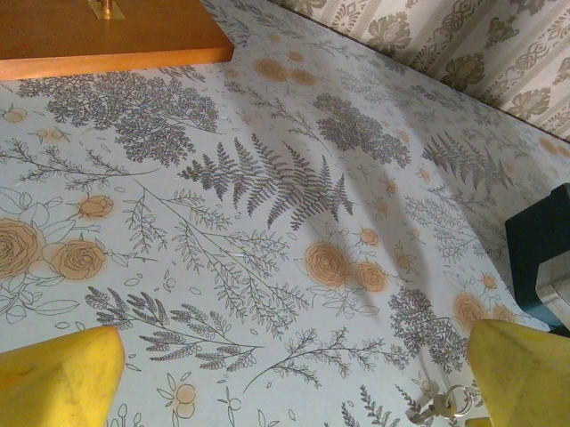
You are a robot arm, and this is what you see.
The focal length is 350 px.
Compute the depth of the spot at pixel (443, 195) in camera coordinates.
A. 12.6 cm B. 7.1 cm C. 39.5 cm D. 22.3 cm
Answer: C.
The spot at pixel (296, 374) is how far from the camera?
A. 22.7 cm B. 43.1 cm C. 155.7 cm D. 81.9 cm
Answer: A.
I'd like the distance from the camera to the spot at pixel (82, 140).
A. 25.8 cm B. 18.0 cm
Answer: A.
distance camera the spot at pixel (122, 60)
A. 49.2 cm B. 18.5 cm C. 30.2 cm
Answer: C.
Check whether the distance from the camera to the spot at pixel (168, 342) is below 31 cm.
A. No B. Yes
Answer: B.
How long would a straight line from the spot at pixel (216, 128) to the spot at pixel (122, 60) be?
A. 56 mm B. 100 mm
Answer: B.
